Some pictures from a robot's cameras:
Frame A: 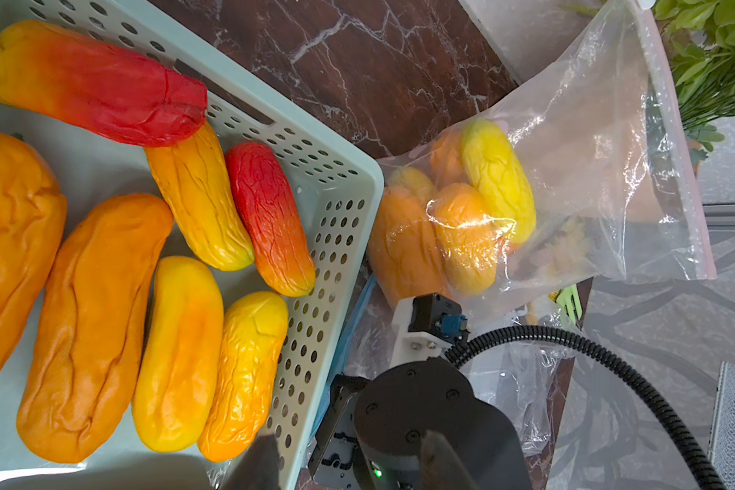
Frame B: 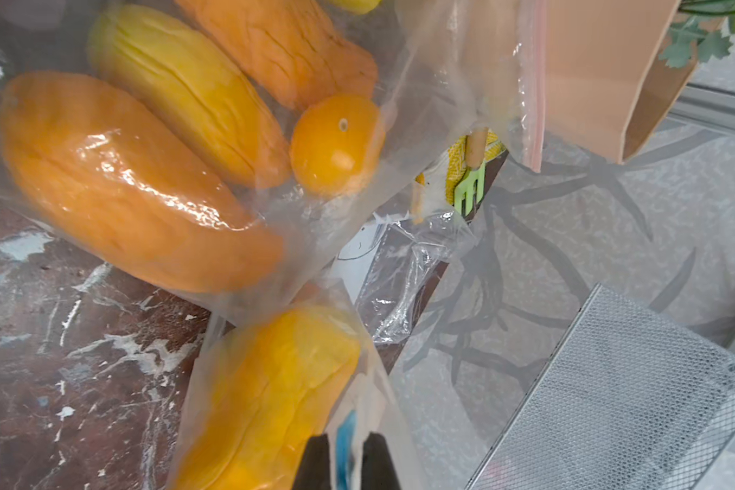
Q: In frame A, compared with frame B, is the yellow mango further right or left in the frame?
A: Right.
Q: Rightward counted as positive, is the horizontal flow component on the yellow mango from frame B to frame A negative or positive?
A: Positive.
